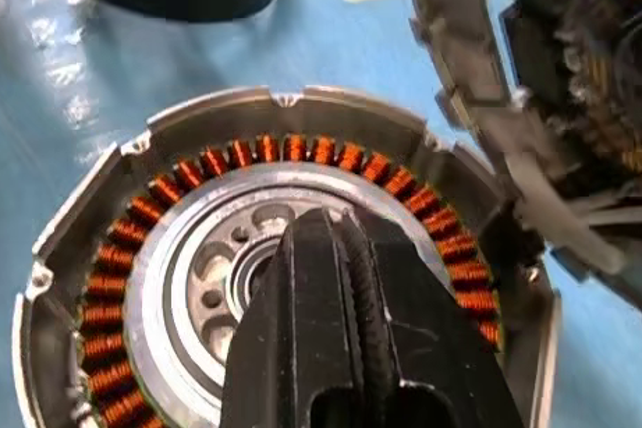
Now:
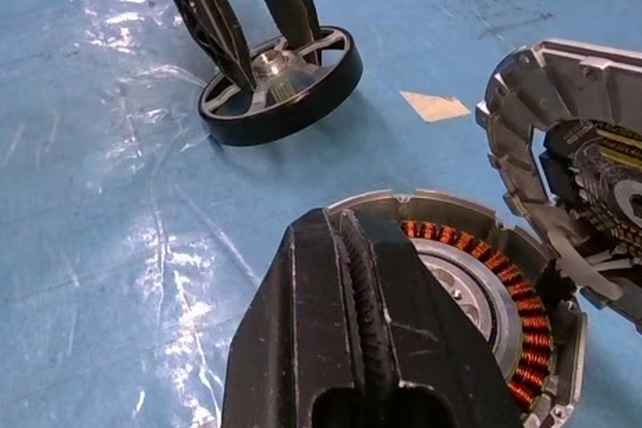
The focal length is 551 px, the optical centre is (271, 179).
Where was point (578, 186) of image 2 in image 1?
[569, 70]
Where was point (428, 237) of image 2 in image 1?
[321, 161]
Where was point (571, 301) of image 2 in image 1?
[536, 269]
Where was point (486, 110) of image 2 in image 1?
out of view
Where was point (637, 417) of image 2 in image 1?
out of view
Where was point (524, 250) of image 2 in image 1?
[466, 183]
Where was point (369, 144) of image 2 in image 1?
[265, 30]
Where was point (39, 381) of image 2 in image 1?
out of view
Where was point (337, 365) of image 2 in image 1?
on the gripper
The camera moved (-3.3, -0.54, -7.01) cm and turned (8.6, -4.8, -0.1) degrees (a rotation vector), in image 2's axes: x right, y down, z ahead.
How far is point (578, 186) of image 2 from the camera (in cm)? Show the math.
Match in image 1: (569, 70)
Lens distortion: small
With the camera's turn undone = (569, 70) rotated by (-8.6, 4.8, 0.1) degrees = (625, 151)
Parallax in x = 625 - 578 = 47 px
Pixels from centre = 625 - 271 = 354 px
Depth = (focal length * move right - pixels from centre * move ahead) / parallax = (551 * (-3.3) - 354 * (-7.01)) / 47 = (-1818.3 - (-2481.54)) / 47 = 663.24 / 47 = 14.1 cm
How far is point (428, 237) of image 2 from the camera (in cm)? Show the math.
Match in image 1: (321, 161)
Lens distortion: small
With the camera's turn undone = (321, 161) rotated by (-8.6, 4.8, 0.1) degrees = (369, 244)
Parallax in x = 369 - 428 = -59 px
Pixels from centre = 369 - 271 = 98 px
Depth = (focal length * move right - pixels from centre * move ahead) / parallax = (551 * (-3.3) - 98 * (-7.01)) / (-59) = (-1818.3 - (-686.98)) / (-59) = -1131.32 / (-59) = 19.2 cm
